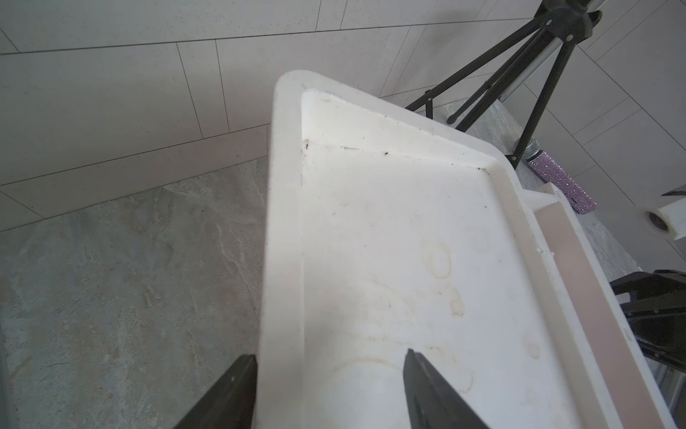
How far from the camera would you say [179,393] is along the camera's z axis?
0.28 meters

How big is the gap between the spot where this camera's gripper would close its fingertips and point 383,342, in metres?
0.03

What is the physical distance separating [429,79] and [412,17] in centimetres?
18.0

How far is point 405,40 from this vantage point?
38.8cm

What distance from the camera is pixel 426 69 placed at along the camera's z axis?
0.48 m

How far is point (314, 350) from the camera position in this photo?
3.80 inches

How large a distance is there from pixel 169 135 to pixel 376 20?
0.31 metres

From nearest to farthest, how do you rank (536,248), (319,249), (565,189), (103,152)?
(319,249) < (536,248) < (103,152) < (565,189)

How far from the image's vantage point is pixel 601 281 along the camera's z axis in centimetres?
20.9

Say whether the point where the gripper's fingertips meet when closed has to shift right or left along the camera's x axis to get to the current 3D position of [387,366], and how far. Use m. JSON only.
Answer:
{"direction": "right", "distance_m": 0.024}

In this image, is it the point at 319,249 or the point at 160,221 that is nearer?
the point at 319,249

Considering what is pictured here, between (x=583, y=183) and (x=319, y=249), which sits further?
(x=583, y=183)

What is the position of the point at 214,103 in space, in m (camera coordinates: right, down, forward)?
(-0.152, -0.146, 0.307)

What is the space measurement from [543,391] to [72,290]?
1.498ft

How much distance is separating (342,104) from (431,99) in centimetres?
33.9

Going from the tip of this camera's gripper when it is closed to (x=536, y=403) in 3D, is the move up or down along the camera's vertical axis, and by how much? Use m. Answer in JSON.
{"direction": "down", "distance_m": 0.040}

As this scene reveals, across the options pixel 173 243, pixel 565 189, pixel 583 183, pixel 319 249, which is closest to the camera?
pixel 319 249

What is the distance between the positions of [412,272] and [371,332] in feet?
0.14

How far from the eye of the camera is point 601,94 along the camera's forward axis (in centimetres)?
60.7

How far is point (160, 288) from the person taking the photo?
31.0 centimetres

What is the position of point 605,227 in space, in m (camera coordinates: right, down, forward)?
(0.722, 0.005, 0.636)

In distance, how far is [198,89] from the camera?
28.2 centimetres

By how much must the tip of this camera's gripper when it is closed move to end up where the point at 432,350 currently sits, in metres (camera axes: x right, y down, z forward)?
(0.049, 0.007, 0.022)

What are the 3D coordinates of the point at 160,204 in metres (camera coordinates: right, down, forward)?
(-0.253, -0.028, 0.350)

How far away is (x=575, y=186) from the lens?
1.999 ft

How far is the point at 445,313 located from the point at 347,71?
372 mm

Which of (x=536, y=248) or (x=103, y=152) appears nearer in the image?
(x=536, y=248)
